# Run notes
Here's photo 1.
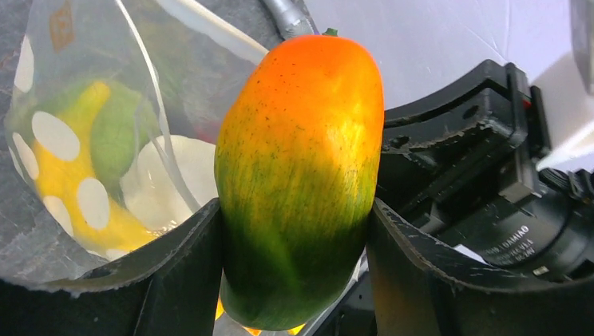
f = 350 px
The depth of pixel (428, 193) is 16.1cm.
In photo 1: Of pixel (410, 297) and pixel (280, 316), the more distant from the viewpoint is pixel (280, 316).
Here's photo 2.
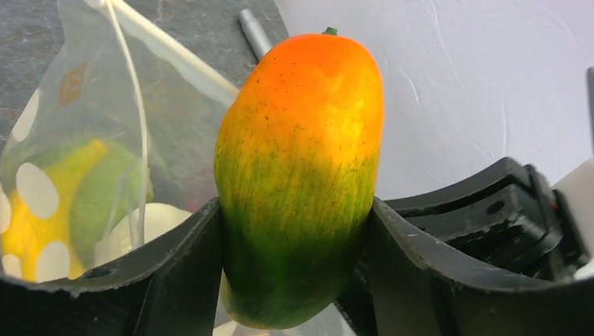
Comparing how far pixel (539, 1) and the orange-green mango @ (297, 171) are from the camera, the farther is pixel (539, 1).
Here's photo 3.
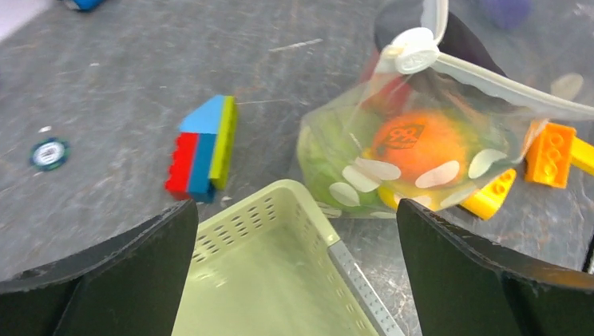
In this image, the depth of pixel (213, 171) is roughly 33.5cm.
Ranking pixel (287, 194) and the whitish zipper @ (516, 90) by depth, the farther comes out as pixel (287, 194).
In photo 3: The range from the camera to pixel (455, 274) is 9.3cm.
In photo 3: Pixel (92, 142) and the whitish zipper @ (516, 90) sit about 39.8cm from each other.
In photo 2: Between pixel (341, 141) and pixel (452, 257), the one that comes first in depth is pixel (452, 257).
